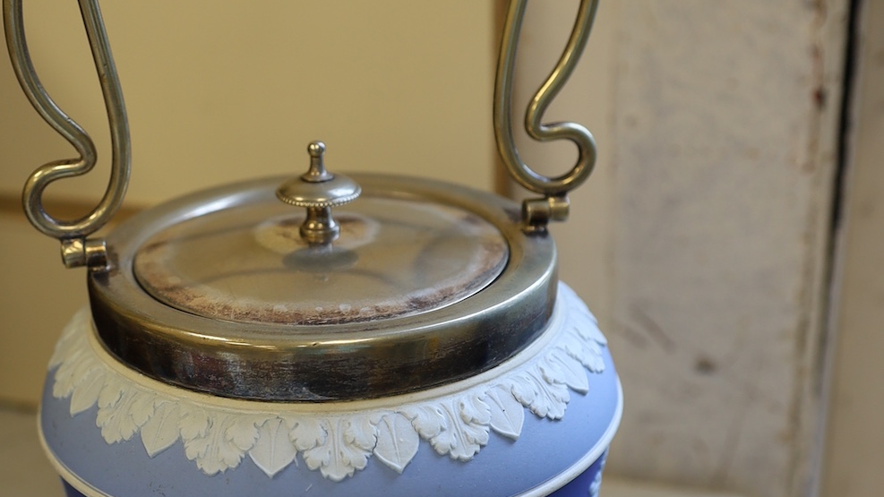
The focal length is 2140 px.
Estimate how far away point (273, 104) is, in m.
0.674
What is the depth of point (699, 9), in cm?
61.4
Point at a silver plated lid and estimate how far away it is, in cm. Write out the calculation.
Pixel: (326, 294)
Edges: (92, 301), (556, 280)
Apparent span = sqrt((556 - 92)**2 + (301 - 280)**2) = 464 px
Physical span ~ 10.8 cm
Depth = focal length * physical span / apparent span = 2140 * 10.8 / 464 = 49.8 cm
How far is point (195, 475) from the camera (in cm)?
47.7
